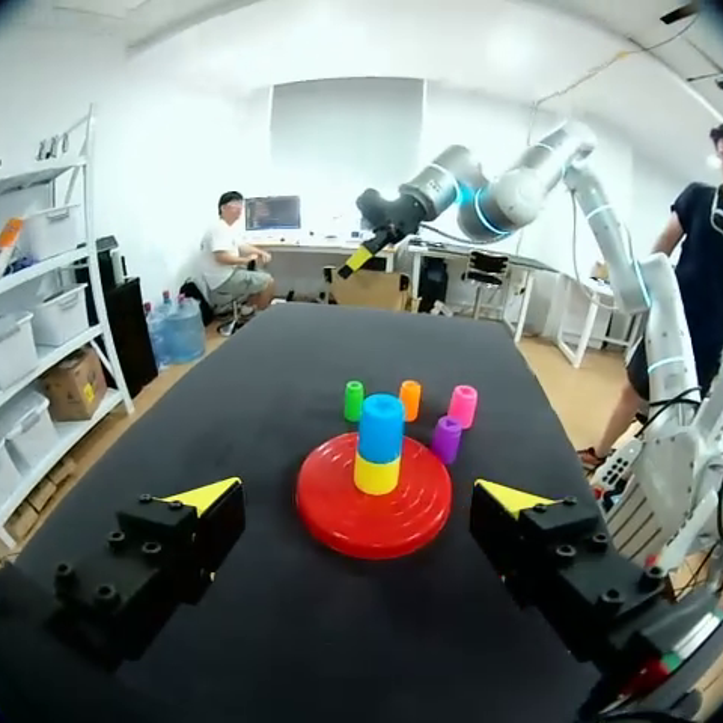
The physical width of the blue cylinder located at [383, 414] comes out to 3.9 cm.
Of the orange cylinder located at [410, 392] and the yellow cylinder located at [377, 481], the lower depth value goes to the yellow cylinder.
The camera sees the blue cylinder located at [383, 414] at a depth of 27.0 cm.
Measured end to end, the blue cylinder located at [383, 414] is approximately 6.3 cm.
